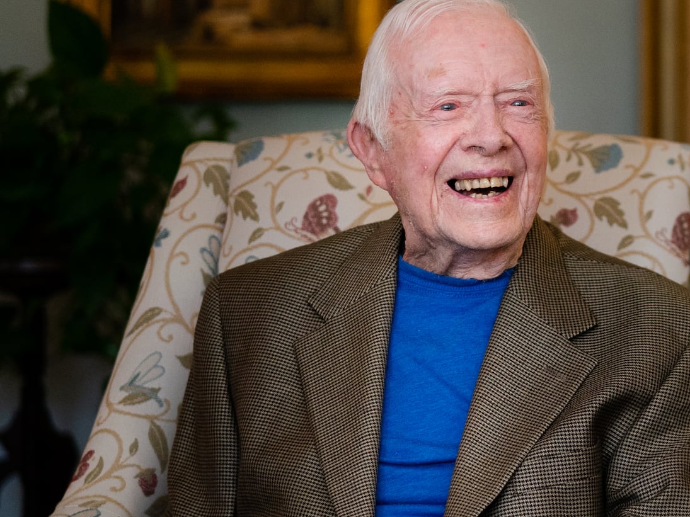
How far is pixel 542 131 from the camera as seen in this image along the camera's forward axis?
128cm

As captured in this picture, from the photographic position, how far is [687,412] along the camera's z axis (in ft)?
3.78

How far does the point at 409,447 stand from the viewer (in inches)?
48.4

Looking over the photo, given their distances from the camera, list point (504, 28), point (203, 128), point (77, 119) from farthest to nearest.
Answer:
1. point (203, 128)
2. point (77, 119)
3. point (504, 28)

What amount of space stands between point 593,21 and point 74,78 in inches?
50.7

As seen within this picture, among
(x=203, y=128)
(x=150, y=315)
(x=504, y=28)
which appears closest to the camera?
(x=504, y=28)

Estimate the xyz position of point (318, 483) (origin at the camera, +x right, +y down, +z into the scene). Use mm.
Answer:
(-34, 287, 1223)

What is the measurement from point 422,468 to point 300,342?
0.24 m

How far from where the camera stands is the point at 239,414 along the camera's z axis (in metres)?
1.31

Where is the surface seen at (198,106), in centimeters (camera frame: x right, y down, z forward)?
(-40, -41, 260)

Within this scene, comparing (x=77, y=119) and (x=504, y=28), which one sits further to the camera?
(x=77, y=119)

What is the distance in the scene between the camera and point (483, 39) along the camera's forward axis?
4.08 feet

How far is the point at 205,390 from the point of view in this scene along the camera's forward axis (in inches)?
53.1

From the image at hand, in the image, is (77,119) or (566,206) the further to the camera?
(77,119)

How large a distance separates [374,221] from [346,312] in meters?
0.32

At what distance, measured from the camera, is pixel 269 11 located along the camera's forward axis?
8.31 ft

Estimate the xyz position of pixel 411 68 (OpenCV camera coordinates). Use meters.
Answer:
(0.09, -0.25, 1.27)

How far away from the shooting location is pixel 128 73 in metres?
2.57

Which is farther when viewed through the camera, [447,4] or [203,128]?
[203,128]

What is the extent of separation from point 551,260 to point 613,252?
260 mm

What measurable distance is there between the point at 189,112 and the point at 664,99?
124cm

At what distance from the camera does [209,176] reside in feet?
5.58

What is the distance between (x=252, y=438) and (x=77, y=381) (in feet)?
5.16
